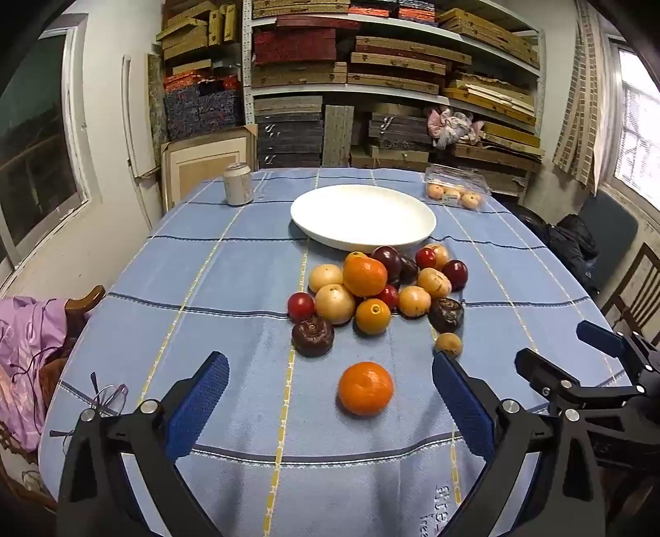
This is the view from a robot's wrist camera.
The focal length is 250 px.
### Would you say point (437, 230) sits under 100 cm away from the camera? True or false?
True

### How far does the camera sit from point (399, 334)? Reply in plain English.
Maybe 27.2 cm.

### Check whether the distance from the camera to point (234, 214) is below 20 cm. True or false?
False

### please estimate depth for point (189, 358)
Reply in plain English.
It's roughly 23.6 cm from the lens.

